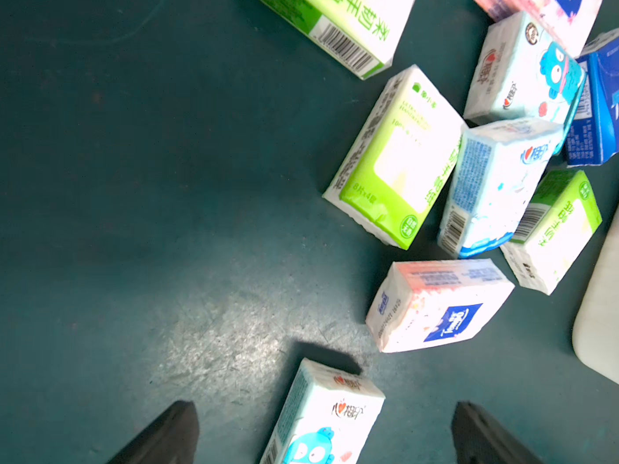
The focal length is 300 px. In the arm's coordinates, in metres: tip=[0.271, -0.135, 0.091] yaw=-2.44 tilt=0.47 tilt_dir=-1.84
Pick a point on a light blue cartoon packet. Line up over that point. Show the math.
Light blue cartoon packet: at (320, 432)
Where the gripper would land: (272, 322)
Offset right in the image ≈ 0.018 m
Offset up in the image ≈ -0.055 m
Image right, in the arm's axes = (cos(yaw), sin(yaw)) = (cos(-2.44), sin(-2.44)) = (-0.764, -0.645)
Image up, in the arm's axes = (-sin(yaw), cos(yaw)) = (0.645, -0.764)
Move = offset right * image right + offset up * image up = 0.018 * (-0.764, -0.645) + (-0.055) * (0.645, -0.764) = (-0.049, 0.030) m
Goal = tip + move = (0.271, -0.135) + (-0.049, 0.030) = (0.222, -0.105) m
Length of the move = sqrt((-0.049)^2 + 0.030^2) = 0.057 m
Lined up before the move (within 0.02 m)? 0.057 >= 0.02, so no
